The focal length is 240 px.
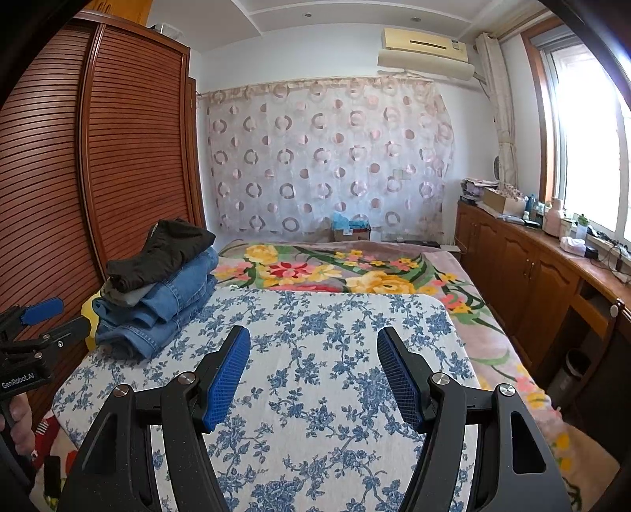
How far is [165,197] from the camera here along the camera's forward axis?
1027 mm

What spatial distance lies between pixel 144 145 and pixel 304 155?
141.3 cm

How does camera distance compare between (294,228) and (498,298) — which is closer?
(498,298)

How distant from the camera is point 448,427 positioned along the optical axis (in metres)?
0.051

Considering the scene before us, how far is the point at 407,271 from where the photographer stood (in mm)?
1182

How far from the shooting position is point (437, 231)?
2.065m

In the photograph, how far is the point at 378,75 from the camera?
5.216ft

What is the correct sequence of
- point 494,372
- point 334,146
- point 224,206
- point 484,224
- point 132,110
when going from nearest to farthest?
point 494,372
point 132,110
point 484,224
point 334,146
point 224,206

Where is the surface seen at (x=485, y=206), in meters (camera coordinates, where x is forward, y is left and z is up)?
(1.539, -1.355, 0.494)

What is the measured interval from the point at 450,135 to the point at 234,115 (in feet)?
6.461

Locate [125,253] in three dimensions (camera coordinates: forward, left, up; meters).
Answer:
(0.774, 0.757, 0.065)

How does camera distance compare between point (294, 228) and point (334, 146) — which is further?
point (294, 228)

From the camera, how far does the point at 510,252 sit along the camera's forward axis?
1228mm

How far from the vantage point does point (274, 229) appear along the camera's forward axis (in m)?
2.251

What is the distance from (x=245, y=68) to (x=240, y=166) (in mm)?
1017

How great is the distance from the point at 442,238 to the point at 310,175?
1.353 meters

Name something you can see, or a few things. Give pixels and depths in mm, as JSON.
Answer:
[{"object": "flowered blanket", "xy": [335, 271], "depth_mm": 1210}, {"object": "circle-patterned curtain", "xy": [327, 157], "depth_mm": 1951}]

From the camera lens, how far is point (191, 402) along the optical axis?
0.065 meters
